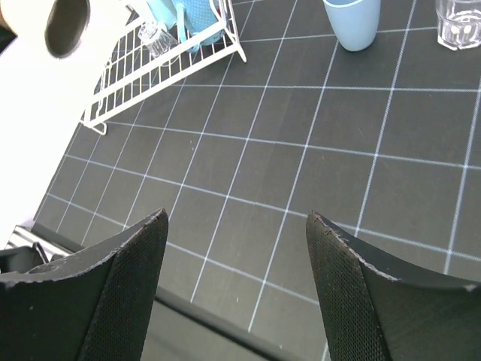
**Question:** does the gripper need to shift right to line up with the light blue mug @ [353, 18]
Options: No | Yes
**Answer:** Yes

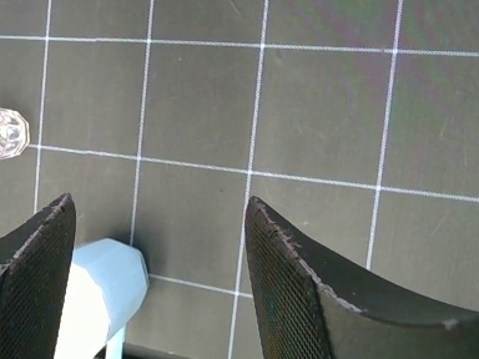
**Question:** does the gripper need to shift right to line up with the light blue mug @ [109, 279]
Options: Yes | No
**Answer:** No

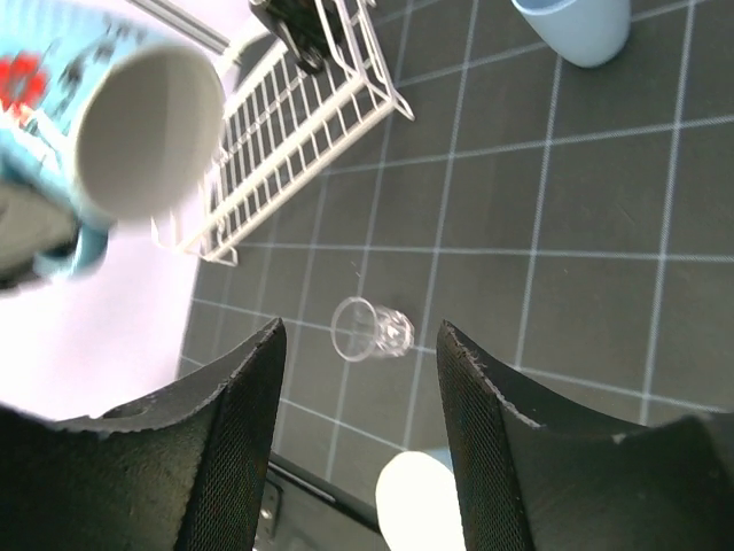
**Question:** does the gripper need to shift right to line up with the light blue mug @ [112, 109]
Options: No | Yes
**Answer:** No

